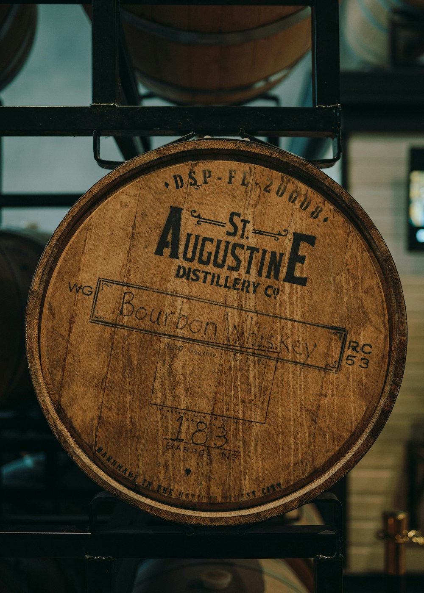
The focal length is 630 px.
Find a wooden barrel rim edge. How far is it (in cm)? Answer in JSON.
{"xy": [382, 270], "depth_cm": 92.9}
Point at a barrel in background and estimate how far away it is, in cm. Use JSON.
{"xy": [213, 49], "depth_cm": 125.2}
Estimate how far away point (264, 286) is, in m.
0.943
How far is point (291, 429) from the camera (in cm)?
93.0
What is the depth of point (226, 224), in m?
0.951
